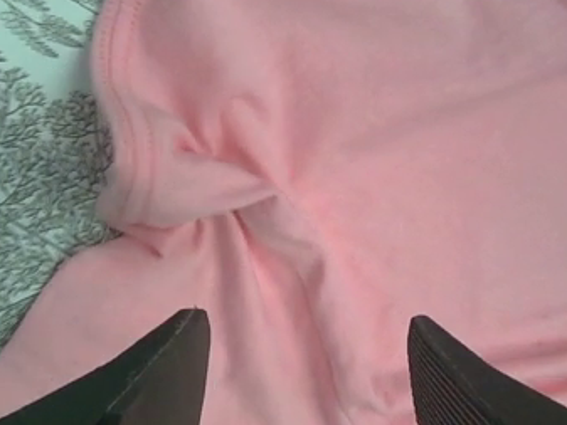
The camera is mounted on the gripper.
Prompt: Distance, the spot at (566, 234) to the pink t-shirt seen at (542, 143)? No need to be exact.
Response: I get 5 centimeters.

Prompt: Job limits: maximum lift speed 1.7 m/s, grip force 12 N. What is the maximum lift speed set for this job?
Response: The maximum lift speed is 1.7 m/s.

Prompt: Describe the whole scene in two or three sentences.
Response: A crumpled piece of soft pink cloth fills most of the view, with folds running across it. At the upper left, a pale surface with a grey branching, leaf-like pattern shows from under it. Two dark gripper fingers reach in from the bottom edge.

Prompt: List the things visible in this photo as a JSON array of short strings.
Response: ["pink fabric", "patterned surface", "two dark gripper fingers"]

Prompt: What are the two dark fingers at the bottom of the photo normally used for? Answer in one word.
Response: Gripping

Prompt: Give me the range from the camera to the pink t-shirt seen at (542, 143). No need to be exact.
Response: 29 centimeters from the camera.

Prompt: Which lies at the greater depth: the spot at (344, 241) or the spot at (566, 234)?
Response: It's the spot at (566, 234).

